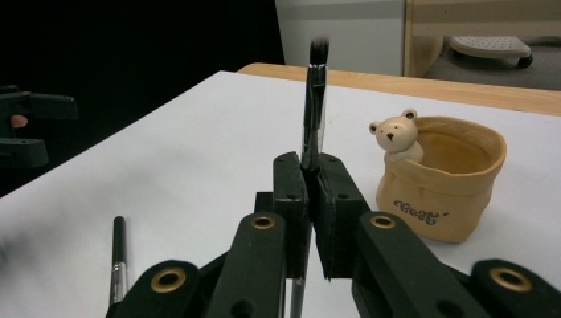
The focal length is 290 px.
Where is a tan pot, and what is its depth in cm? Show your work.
Position in the image: (435, 191)
Endpoints: (401, 161), (490, 195)
Size in pixels = √((490 - 401)² + (195 - 161)²) = 95 px
Real size ≈ 6.4 cm
Depth = focal length · real size / size in pixels = 290 · 6.4 / 95 = 19.5 cm
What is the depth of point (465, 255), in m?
0.218
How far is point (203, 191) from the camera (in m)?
0.345
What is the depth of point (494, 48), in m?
1.505
